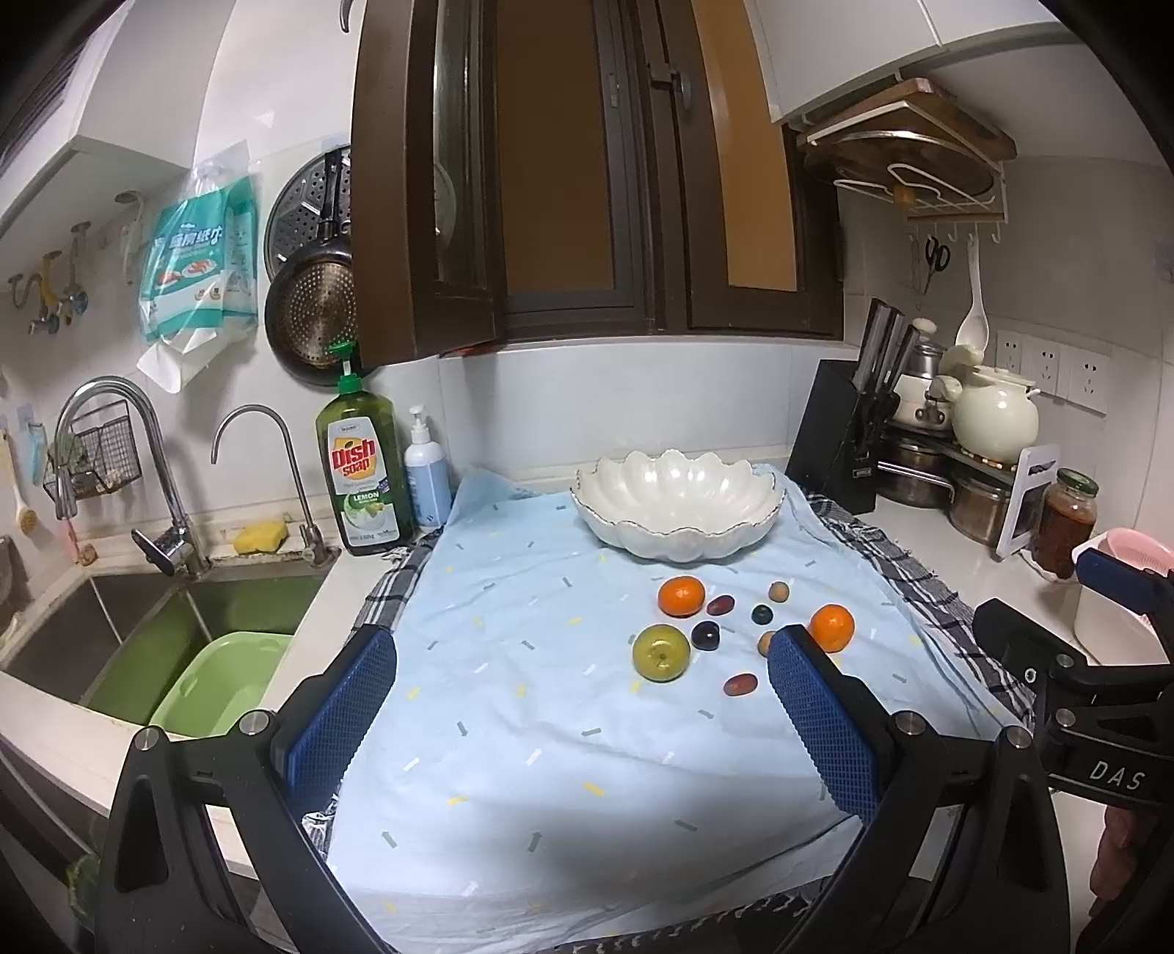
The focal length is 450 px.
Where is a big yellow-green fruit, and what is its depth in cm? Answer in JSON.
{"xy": [662, 647], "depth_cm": 34.6}
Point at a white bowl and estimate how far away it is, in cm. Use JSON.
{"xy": [674, 508], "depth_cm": 66.4}
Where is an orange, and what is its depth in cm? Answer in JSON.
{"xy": [833, 627], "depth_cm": 34.9}
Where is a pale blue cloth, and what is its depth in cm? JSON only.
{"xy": [532, 796], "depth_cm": 25.3}
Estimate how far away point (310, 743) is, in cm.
6.3
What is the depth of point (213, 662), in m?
0.532
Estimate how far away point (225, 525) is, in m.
0.641
